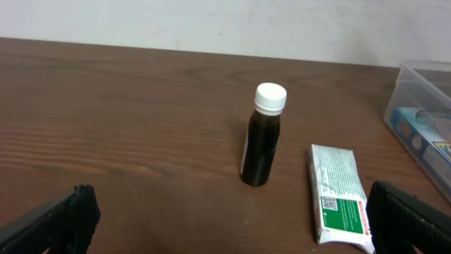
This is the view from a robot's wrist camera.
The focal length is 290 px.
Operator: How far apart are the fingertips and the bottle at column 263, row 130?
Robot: 0.189 m from the fingertips.
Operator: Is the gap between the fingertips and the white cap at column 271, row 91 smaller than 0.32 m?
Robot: yes
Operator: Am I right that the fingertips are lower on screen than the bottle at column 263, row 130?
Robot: Yes.
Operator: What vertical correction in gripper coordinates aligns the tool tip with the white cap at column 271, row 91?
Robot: It's 0.043 m down in the gripper's frame.
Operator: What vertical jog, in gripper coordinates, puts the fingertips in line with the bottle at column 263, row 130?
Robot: Move 0.081 m down.
